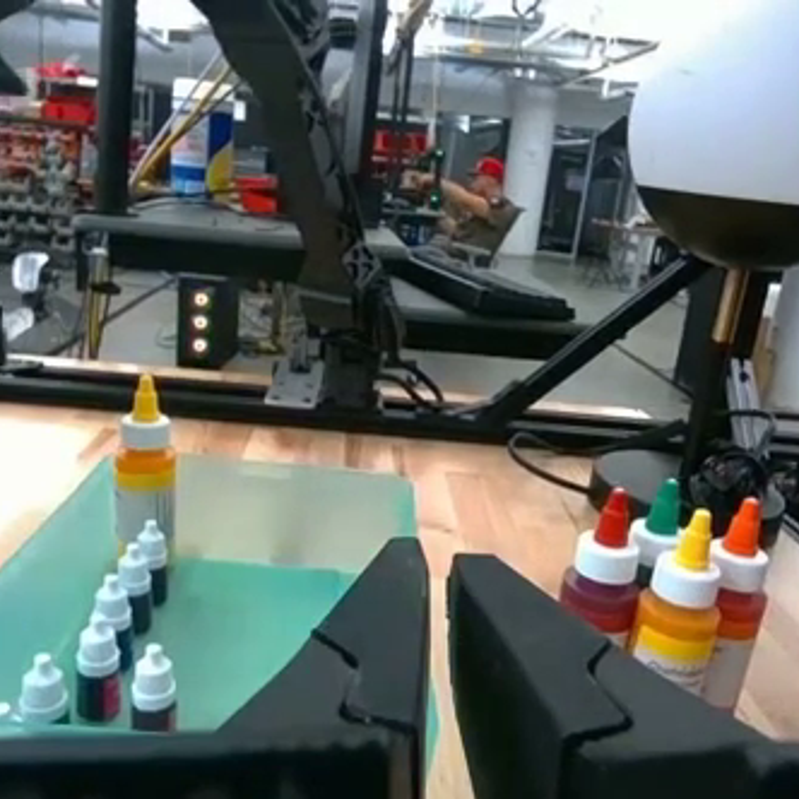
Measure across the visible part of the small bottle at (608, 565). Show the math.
Actual size ≈ 2.8 cm
Endpoints: (574, 564), (637, 567)
Size in pixels = √((637 - 574)² + (567 - 564)²) = 63 px
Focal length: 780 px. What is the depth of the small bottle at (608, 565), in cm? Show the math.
Distance = focal length · actual size / size in pixels = 780 · 2.8 / 63 = 34.7 cm
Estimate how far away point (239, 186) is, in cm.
231.9
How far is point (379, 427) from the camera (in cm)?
95.9
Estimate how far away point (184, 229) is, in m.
1.238
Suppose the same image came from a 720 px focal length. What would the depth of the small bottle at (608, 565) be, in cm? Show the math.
Distance = focal length · actual size / size in pixels = 720 · 2.8 / 63 = 32.0 cm
